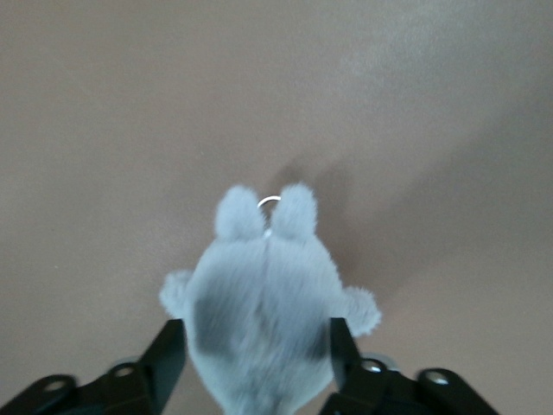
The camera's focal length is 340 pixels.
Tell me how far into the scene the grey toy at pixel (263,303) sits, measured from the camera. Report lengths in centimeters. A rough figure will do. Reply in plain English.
Roughly 14 cm from the viewpoint.
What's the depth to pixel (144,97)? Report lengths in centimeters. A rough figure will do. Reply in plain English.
20 cm, roughly.
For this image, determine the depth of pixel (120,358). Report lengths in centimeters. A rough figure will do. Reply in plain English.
Pixel (120,358) sits about 21 cm away.
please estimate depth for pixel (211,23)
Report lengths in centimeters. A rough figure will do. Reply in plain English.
I'd estimate 19 cm.
